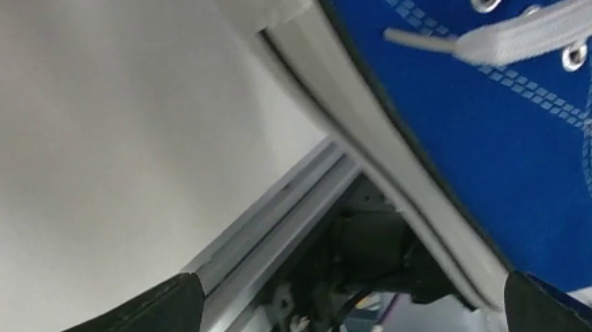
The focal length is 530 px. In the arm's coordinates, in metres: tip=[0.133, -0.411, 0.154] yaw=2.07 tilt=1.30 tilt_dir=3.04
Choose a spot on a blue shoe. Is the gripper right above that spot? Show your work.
Blue shoe: pixel (498, 85)
Going straight down, the gripper lands at: (45, 273)
Offset right in the image ≈ 0.020 m
Offset up in the image ≈ 0.057 m
Image right, in the arm's axes = (cos(yaw), sin(yaw)) = (cos(2.07), sin(2.07)) = (-0.479, 0.878)
Image up, in the arm's axes = (-sin(yaw), cos(yaw)) = (-0.878, -0.479)
Move = offset right × image right + offset up × image up = 0.020 × (-0.479, 0.878) + 0.057 × (-0.878, -0.479) = (-0.060, -0.010) m
Target = tip + move = (0.133, -0.411) + (-0.060, -0.010) = (0.073, -0.421) m
Length of the move = √((-0.060)² + (-0.010)²) = 0.061 m
Lined up (within 0.02 m)? 0.061 ≥ 0.02, so no
